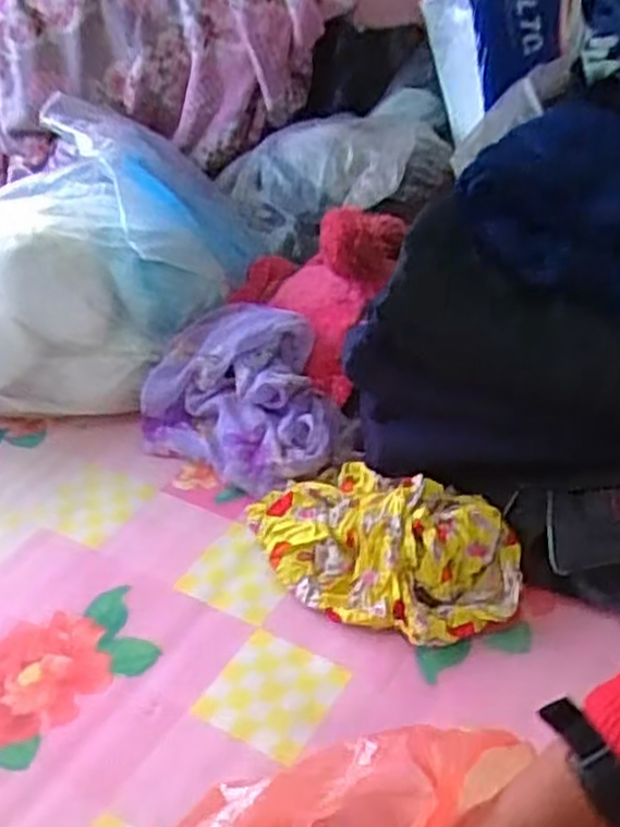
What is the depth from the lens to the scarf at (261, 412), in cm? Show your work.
Opposite edges: (141, 422), (355, 422)
Physical size across the view ≈ 26.0 cm
Size in pixels = 355 − 141 = 214 px
Focal length ≈ 860 px
Depth = focal length × physical size / size in pixels = 860 × 26.0 / 214 = 104.5 cm
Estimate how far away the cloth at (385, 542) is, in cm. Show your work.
Opposite edges: (247, 509), (521, 592)
Physical size across the view ≈ 29.1 cm
Size in pixels = √((521 − 247)² + (592 − 509)²) = 286 px
Depth = focal length × physical size / size in pixels = 860 × 29.1 / 286 = 87.5 cm
